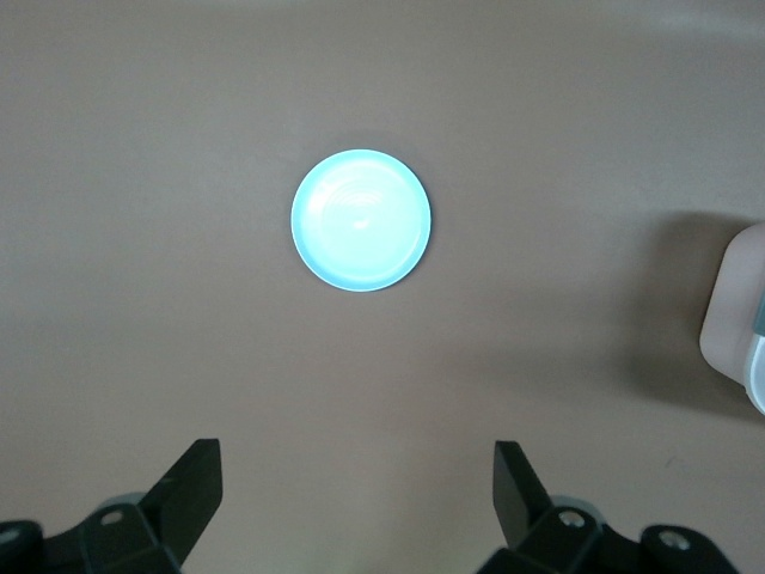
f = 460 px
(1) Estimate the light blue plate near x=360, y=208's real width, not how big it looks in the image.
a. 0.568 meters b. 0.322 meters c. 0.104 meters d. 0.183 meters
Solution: d
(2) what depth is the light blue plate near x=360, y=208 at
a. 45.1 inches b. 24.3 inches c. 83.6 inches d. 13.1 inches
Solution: b
